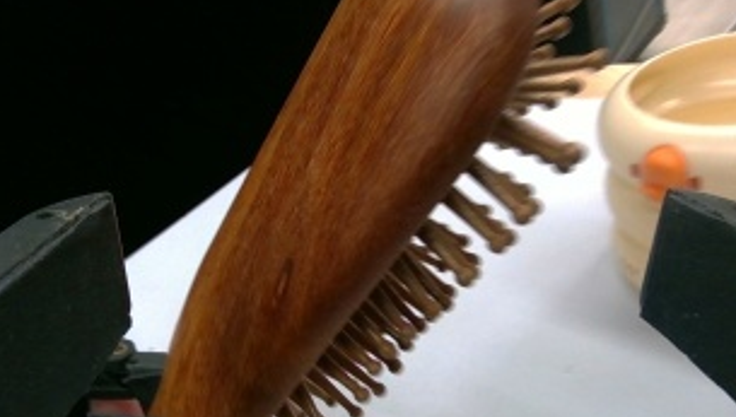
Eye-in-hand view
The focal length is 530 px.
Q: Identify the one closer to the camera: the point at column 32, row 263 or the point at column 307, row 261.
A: the point at column 32, row 263
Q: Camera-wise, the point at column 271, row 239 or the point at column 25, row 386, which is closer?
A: the point at column 25, row 386
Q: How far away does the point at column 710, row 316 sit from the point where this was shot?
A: 8.1 centimetres
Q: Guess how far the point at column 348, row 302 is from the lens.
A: 8.7 centimetres
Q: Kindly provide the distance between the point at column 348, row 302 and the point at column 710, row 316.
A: 5.6 centimetres
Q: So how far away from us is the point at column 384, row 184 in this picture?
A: 8.0 centimetres
